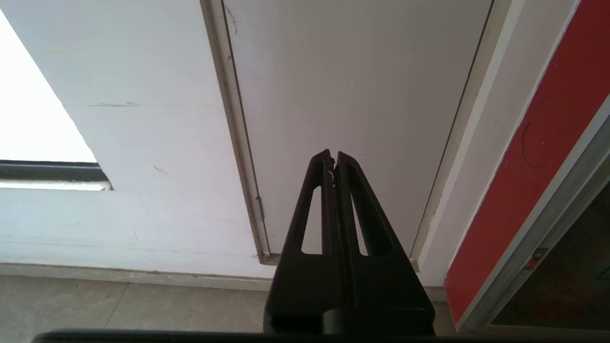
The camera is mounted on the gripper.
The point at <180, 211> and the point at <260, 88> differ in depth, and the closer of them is the point at <260, 88>.
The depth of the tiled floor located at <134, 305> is 48 in.
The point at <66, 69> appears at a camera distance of 27 in.
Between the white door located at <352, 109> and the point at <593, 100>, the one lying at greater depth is the white door located at <352, 109>.
